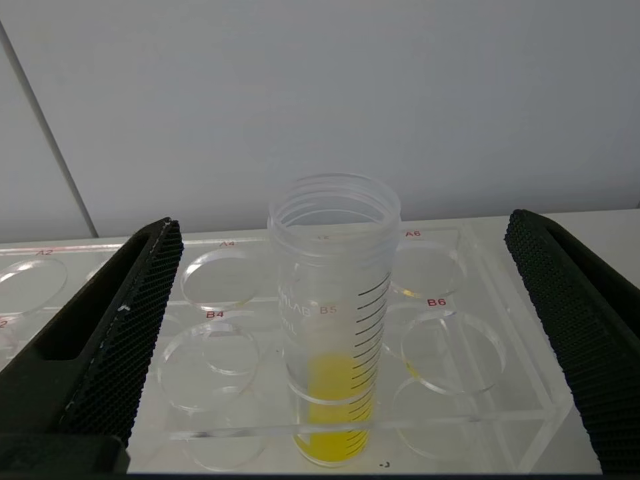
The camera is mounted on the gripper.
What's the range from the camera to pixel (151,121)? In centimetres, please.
25.6 cm.
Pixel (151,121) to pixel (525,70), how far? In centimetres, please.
22.2 cm.
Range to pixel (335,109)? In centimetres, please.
26.0 cm.
